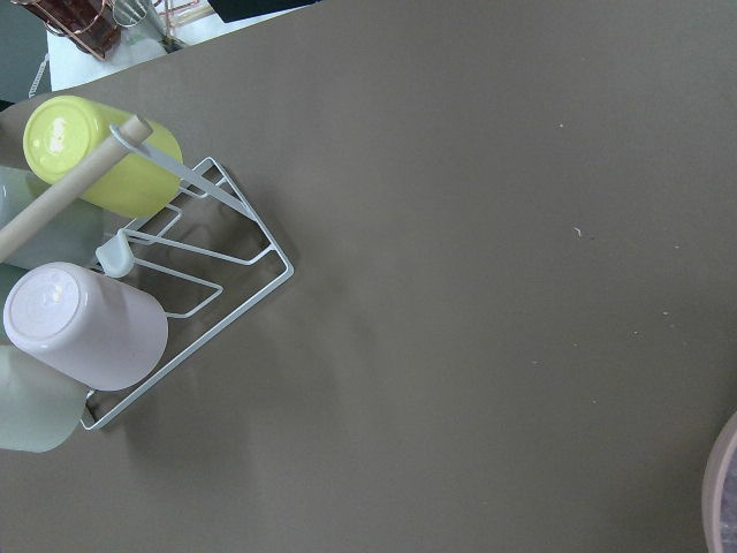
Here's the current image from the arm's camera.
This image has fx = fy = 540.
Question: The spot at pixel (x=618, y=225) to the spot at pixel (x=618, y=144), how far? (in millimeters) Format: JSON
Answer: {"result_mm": 64}

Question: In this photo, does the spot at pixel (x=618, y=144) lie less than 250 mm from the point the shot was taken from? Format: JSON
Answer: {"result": false}

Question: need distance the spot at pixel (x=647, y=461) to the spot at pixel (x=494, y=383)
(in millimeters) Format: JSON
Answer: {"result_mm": 116}

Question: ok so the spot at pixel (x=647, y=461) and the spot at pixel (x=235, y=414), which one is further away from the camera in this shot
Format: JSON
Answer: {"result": "spot at pixel (x=235, y=414)"}

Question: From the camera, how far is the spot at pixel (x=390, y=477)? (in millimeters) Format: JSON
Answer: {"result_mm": 411}

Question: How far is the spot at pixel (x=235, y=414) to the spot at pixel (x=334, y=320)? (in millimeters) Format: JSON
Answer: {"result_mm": 114}

